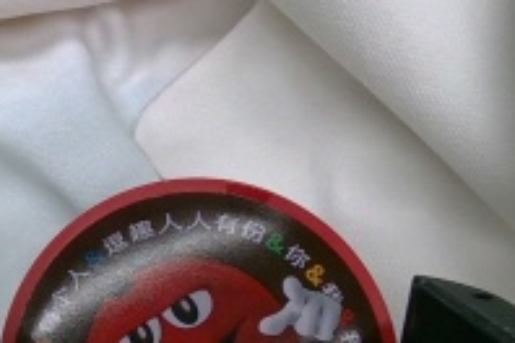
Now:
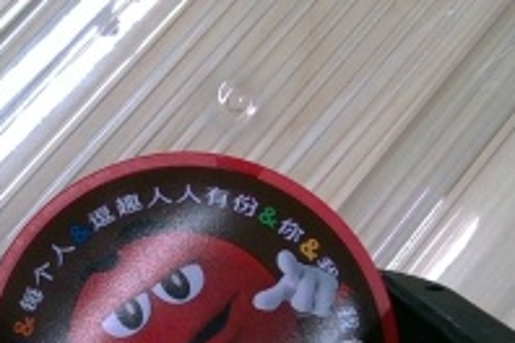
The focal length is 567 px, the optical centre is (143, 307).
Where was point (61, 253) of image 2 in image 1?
moved
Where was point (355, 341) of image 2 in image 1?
moved
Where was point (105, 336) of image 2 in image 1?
moved
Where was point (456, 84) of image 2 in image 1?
out of view
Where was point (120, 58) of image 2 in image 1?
out of view
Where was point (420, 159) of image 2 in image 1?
out of view
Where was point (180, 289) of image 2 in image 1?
moved
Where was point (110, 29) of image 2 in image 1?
out of view
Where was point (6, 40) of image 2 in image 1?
out of view
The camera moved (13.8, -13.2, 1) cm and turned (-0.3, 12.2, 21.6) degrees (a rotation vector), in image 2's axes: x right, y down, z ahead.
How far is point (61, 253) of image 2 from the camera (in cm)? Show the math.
Same point in image 1: it moved, so can't triangulate
Depth ≈ 8.3 cm
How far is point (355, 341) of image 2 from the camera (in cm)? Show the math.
Same point in image 1: it moved, so can't triangulate
Depth ≈ 8.1 cm
